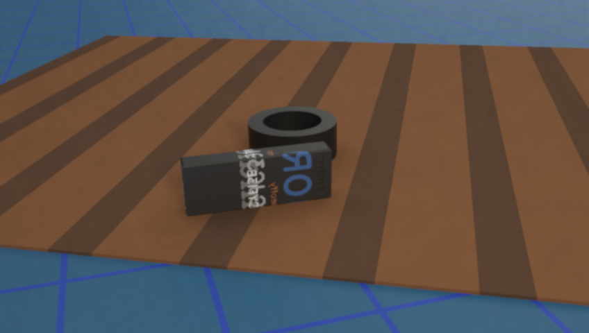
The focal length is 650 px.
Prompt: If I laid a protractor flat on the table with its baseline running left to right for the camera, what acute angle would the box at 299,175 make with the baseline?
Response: about 14°

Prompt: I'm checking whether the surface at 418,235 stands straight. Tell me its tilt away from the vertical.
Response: about 90°

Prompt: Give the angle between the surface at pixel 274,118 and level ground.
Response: about 90°

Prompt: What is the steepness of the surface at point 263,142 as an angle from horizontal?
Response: about 90°

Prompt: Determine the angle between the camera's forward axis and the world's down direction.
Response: about 66°

